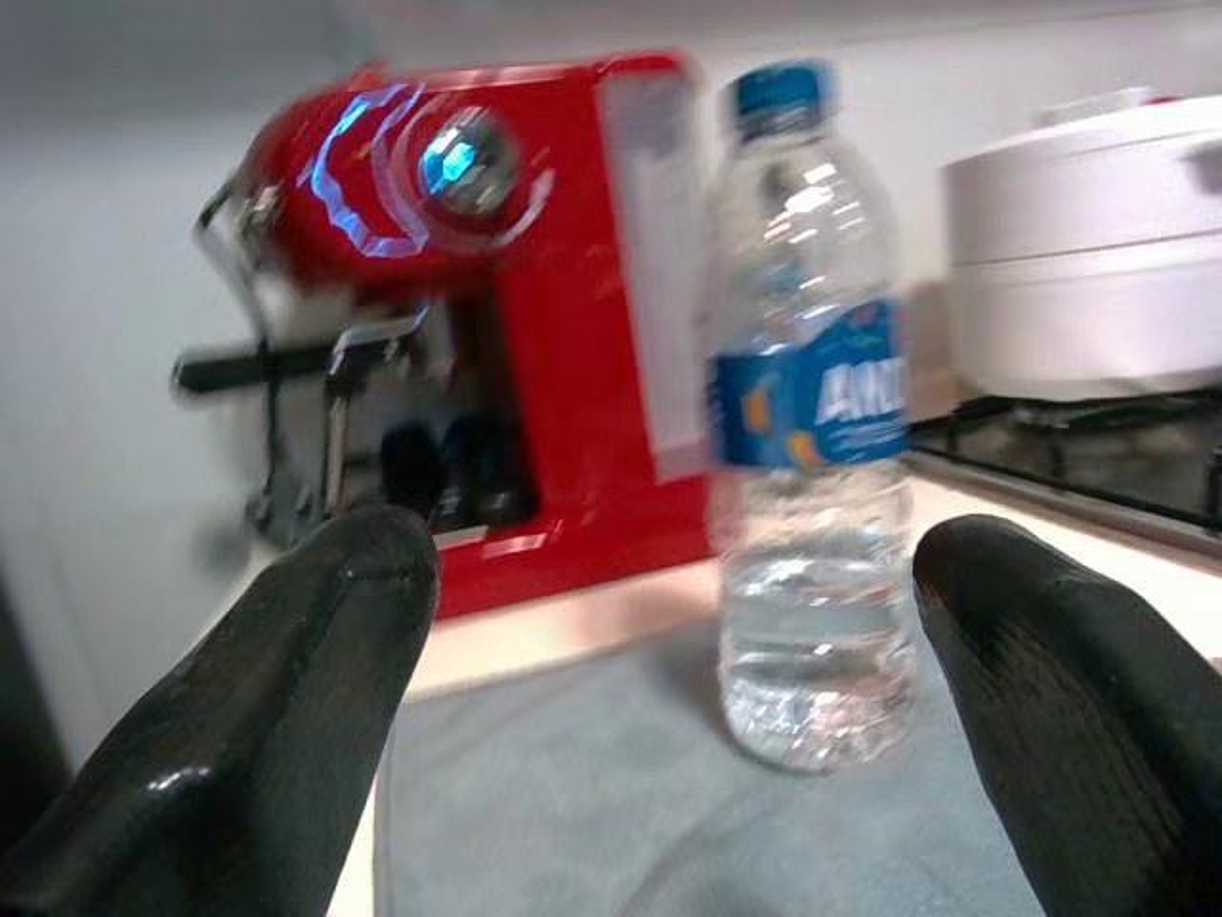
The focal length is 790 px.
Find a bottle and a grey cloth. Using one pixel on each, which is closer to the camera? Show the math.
Bottle: at (808, 495), depth: about 22.8 cm
Grey cloth: at (587, 788), depth: about 25.5 cm
Comparison: 22.8 < 25.5
Closer to the camera: bottle
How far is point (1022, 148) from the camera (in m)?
0.483
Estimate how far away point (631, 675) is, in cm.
32.1
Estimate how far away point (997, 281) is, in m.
0.518
